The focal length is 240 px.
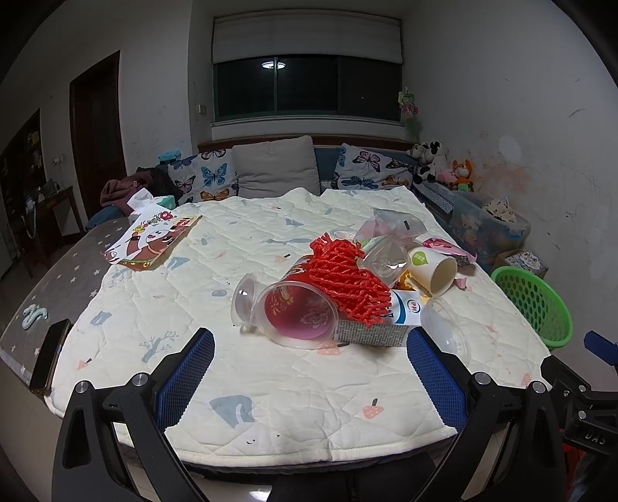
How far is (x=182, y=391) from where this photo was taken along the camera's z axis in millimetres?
72

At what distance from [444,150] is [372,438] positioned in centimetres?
189.9

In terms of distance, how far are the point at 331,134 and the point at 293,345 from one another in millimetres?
2415

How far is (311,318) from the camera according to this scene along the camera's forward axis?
0.307 m

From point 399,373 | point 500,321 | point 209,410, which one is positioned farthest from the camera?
point 500,321

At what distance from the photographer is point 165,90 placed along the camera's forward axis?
53.18 inches

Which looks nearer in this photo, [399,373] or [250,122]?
[399,373]

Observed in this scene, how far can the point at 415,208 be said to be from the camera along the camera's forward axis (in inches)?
25.12

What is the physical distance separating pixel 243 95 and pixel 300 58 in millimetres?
749

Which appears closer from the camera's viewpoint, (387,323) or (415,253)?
(387,323)

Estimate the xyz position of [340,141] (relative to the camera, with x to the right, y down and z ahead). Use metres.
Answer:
(0.285, -1.075, 1.891)

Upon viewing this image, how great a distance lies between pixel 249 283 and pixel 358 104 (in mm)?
2625

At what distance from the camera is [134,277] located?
38.0 cm

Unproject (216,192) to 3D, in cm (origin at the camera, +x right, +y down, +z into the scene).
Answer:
(-67.5, -51.5, 160.4)

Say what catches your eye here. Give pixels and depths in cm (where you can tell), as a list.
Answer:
- dark phone (50,355)
- paper cup (433,270): 30.5 cm
- milk carton (386,321)
- printed paper bag (155,239): 49.2 cm
- quilted table (270,386): 22.5 cm
- tissue box (162,201): 62.5 cm

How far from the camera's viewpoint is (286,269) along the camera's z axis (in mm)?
404

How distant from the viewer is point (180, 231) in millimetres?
533

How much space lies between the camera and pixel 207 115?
1918 mm
